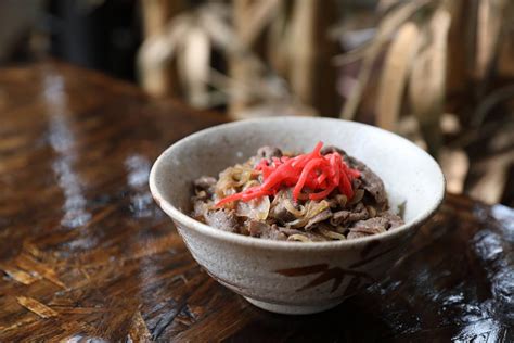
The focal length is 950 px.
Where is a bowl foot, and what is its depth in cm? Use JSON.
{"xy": [291, 307], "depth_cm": 51.7}
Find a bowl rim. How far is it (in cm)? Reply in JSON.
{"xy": [272, 242], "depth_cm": 46.5}
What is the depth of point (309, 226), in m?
0.512
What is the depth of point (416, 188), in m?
0.555
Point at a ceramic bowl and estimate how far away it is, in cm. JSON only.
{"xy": [282, 258], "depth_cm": 47.0}
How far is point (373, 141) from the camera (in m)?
0.599
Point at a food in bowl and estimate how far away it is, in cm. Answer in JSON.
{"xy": [295, 197], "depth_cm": 51.9}
